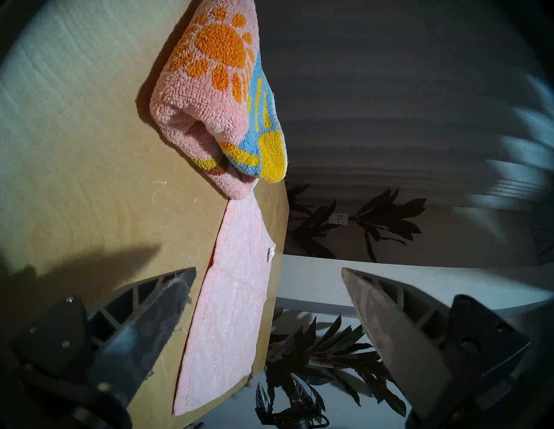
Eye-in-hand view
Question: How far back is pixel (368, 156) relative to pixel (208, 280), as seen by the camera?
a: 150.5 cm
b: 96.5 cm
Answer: b

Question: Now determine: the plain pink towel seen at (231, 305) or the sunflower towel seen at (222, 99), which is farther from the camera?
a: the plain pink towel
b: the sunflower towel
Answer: a

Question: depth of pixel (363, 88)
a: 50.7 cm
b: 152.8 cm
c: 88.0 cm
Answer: c

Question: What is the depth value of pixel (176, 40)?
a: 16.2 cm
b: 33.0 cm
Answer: a

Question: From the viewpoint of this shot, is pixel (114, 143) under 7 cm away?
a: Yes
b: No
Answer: b

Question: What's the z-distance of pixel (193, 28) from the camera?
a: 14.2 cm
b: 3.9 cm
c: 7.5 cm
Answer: a

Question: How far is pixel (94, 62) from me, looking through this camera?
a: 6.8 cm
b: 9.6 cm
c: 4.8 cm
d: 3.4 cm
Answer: b

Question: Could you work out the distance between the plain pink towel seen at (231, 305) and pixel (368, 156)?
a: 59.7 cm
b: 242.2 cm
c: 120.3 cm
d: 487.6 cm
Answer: c

